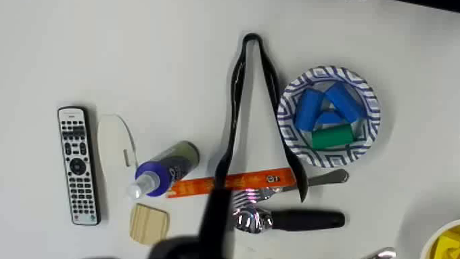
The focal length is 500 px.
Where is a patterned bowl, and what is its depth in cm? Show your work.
Location: (327, 158)
Endpoints: (299, 76), (359, 157)
Size in the image = √((359 − 299)² + (157 − 76)²) = 101 px
Actual size ≈ 14.9 cm
Distance = focal length × actual size / size in the image = 500 × 14.9 / 101 = 73.8 cm
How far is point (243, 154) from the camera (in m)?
0.812
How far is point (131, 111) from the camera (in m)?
0.825
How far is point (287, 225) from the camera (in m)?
0.800
